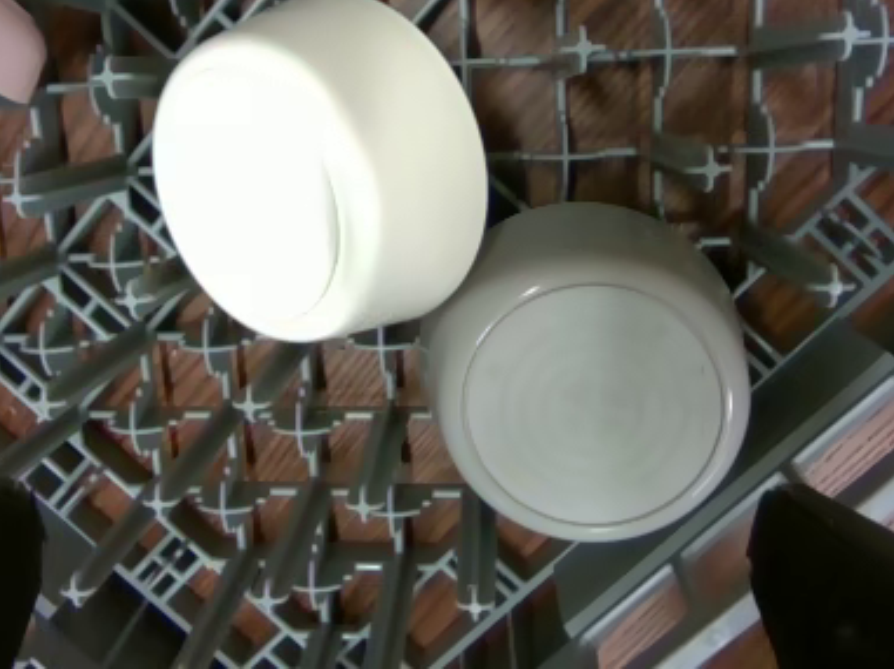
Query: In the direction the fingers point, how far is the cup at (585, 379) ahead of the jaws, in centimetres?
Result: 13 centimetres.
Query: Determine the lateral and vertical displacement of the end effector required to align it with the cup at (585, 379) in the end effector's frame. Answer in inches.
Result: 2 inches right and 3 inches down.
